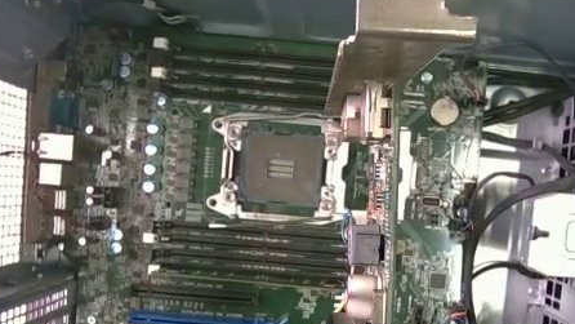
To pick up the CPU socket, how wide is it across? Reply in plain English.
Roughly 0.086 m.

How far back from the lens is the CPU socket? Reply in plain English.
0.366 m, roughly.

